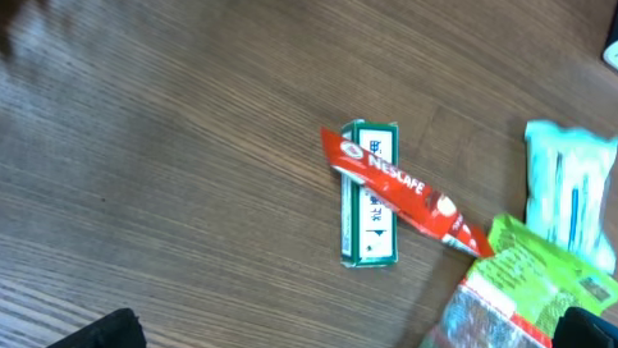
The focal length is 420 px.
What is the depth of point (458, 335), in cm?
31.1
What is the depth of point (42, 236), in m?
0.24
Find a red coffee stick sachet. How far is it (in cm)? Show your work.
Location: (417, 202)
Opposite edges: (321, 134), (491, 255)
Span in pixels = √((491 − 321)² + (255 − 134)²) = 209 px
Physical span ≈ 15.4 cm
Distance = focal length × physical span / span in pixels = 420 × 15.4 / 209 = 30.9 cm
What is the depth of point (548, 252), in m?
0.33
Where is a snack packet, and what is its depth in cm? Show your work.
Location: (571, 156)
Opposite edges: (567, 249), (573, 129)
Span in pixels = √((573 − 567)² + (249 − 129)²) = 120 px
Physical span ≈ 10.0 cm
Distance = focal length × physical span / span in pixels = 420 × 10.0 / 120 = 35.0 cm
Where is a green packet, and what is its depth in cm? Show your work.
Location: (550, 283)
Opposite edges: (523, 315), (563, 249)
Span in pixels = √((563 − 523)² + (315 − 249)²) = 77 px
Physical span ≈ 6.2 cm
Distance = focal length × physical span / span in pixels = 420 × 6.2 / 77 = 33.8 cm
